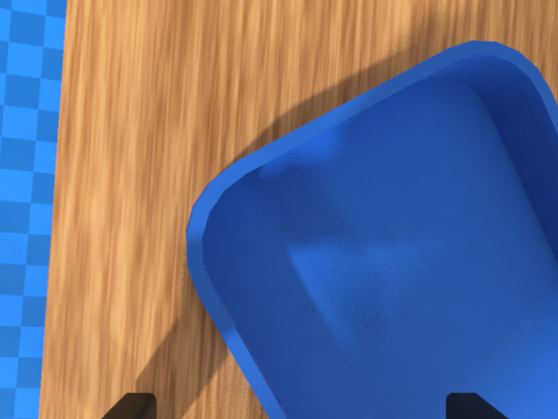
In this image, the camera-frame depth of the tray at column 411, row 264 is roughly 14.1 cm.
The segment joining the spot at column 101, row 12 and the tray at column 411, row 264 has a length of 12.1 cm.
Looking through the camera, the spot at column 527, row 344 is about 15.1 cm away.
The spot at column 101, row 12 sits 12.3 cm from the camera.
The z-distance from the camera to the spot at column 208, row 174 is 13.0 cm.
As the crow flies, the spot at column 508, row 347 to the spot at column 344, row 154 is 8.9 cm.
